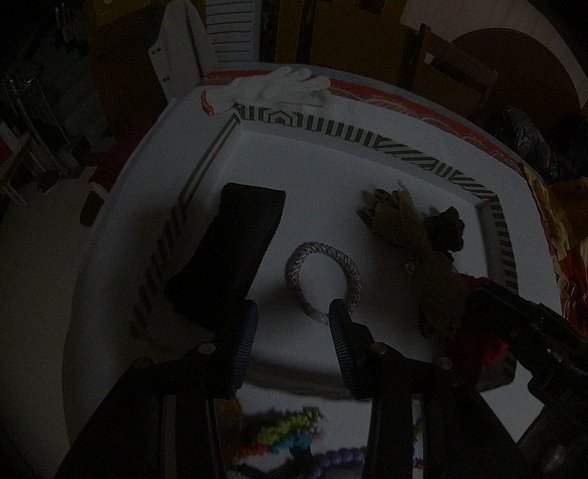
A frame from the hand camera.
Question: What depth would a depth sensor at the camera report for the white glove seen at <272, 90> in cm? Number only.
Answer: 25.8

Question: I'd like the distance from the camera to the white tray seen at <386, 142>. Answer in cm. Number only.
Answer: 20.0

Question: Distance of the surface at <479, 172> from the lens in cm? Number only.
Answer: 27.3

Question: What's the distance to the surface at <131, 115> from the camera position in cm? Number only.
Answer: 61.0

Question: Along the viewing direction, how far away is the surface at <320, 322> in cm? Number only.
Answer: 15.6

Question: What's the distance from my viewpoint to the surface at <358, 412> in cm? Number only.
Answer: 13.3

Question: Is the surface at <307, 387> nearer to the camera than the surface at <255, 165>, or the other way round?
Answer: surface at <307, 387>

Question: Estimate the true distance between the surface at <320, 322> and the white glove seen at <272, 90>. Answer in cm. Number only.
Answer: 29.4

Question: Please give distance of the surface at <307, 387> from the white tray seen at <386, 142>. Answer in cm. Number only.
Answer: 22.7

